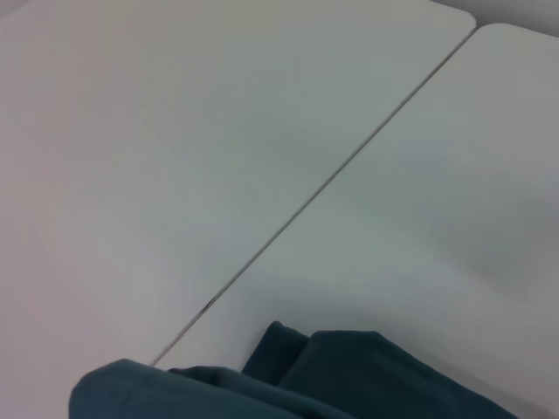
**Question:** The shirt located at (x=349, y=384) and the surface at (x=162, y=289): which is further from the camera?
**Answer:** the surface at (x=162, y=289)

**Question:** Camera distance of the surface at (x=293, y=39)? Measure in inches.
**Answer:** ~25.6 in

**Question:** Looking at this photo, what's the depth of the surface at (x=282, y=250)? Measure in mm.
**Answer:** ~458 mm

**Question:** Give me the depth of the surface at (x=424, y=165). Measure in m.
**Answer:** ~0.494 m

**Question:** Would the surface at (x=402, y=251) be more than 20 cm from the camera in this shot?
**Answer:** yes

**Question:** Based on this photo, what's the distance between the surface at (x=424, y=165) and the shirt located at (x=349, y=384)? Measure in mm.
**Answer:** ~226 mm

